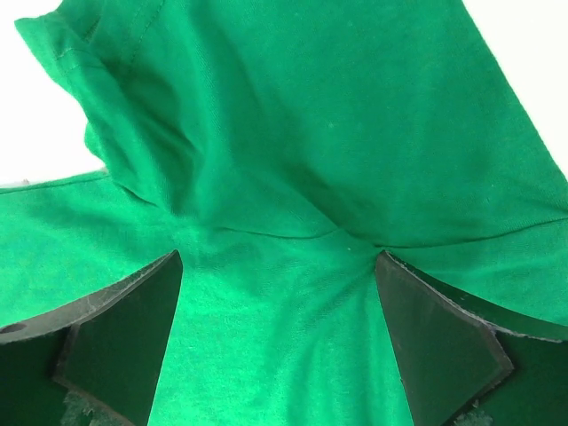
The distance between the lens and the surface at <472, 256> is 0.146 m.
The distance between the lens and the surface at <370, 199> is 0.147 m.
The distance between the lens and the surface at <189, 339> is 0.196 m.
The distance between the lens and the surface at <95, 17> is 0.145 m.
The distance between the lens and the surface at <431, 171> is 0.137 m.
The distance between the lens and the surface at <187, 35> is 0.137 m.
